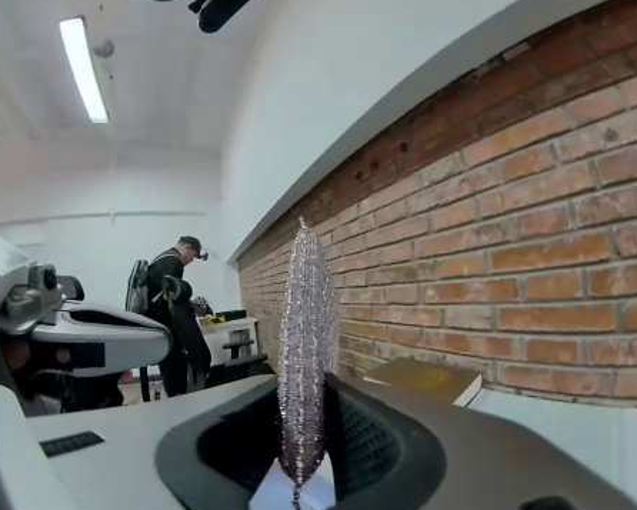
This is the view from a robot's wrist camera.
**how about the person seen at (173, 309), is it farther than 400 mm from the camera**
Yes.

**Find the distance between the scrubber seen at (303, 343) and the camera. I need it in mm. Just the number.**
93

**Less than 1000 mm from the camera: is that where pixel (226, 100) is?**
No.

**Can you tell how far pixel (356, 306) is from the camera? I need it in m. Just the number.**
0.769

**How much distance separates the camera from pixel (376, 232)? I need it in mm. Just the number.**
689

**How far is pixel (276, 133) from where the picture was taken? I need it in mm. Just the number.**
1044

